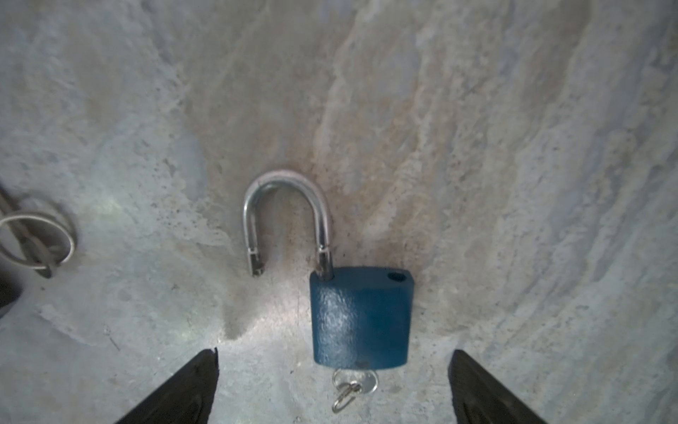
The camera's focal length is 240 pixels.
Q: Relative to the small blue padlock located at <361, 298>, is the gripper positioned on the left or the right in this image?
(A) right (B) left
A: (B) left
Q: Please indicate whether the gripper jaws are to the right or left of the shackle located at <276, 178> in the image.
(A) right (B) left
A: (A) right
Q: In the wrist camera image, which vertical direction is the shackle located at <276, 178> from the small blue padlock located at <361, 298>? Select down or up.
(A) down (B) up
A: (B) up
